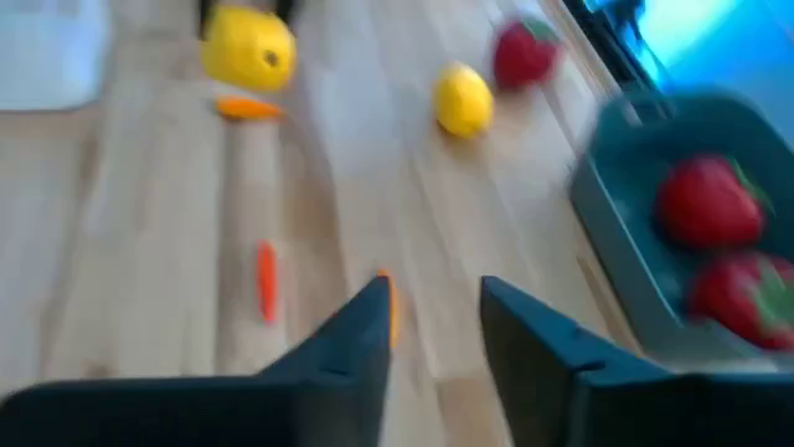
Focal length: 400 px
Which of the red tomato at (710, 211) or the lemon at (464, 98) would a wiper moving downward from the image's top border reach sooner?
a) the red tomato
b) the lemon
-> b)
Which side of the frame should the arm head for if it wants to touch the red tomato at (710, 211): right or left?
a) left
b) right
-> b)
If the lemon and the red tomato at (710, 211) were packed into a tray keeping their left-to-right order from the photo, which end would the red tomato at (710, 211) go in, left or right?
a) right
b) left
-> a)
